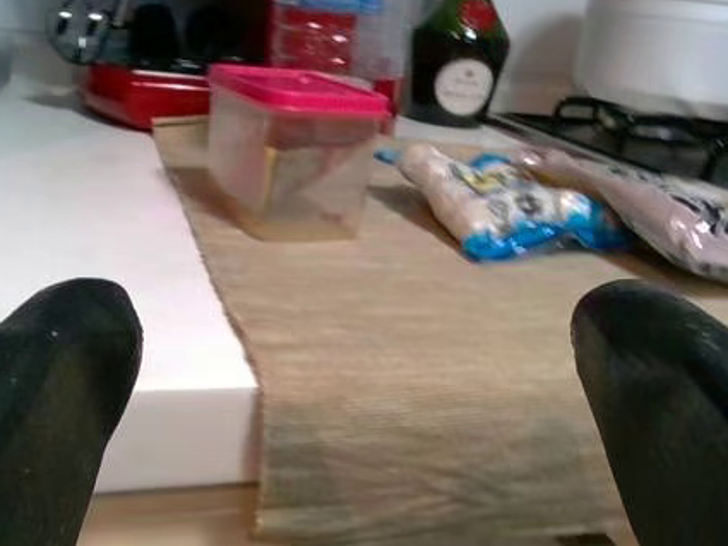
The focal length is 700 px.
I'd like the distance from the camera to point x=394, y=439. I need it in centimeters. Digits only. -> 21.6
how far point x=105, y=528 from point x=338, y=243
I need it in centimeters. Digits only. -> 15.3
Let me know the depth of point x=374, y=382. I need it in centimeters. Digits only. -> 21.5
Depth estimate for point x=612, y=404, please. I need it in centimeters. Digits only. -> 9.5
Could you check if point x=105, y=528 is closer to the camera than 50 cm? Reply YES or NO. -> YES.
